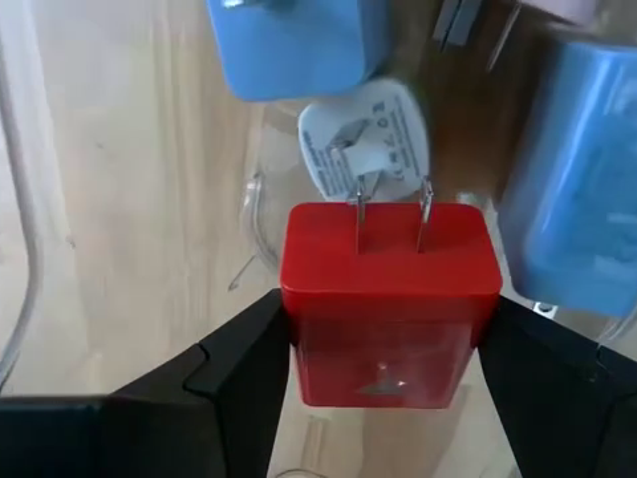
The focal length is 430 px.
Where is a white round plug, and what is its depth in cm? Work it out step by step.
Pixel: (365, 130)
Edges: (308, 170), (425, 126)
Apparent span = √((425 − 308)² + (170 − 126)²) = 125 px
True span ≈ 3.1 cm
Depth = focal length × true span / apparent span = 430 × 3.1 / 125 = 10.7 cm
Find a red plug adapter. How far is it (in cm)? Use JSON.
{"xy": [390, 319], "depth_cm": 9.2}
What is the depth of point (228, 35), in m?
0.085
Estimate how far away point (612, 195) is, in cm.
9.1
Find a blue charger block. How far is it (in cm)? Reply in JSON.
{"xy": [613, 173], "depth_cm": 8.9}
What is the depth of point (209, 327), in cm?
21.0
